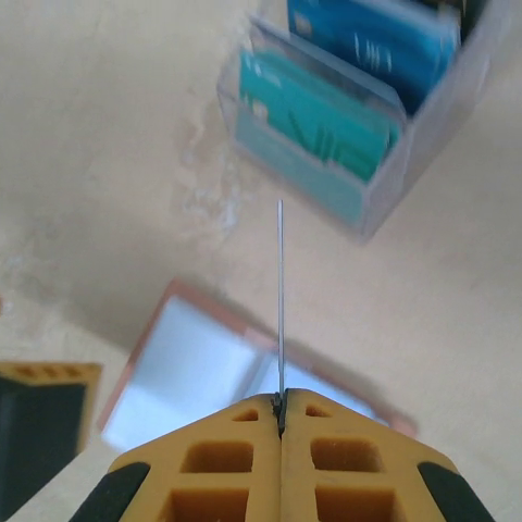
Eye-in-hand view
For the tool tip to get to the blue credit card at 400,42, move it 4.9 cm right, 7.3 cm up and 13.6 cm forward.
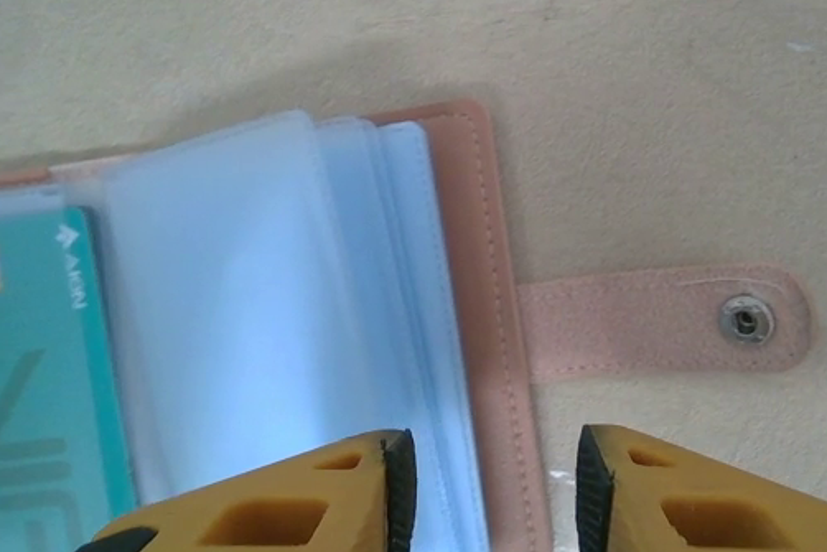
For the tool tip to get to the teal credit card at 51,481, move it 10.0 cm left, 4.4 cm down and 3.3 cm forward.
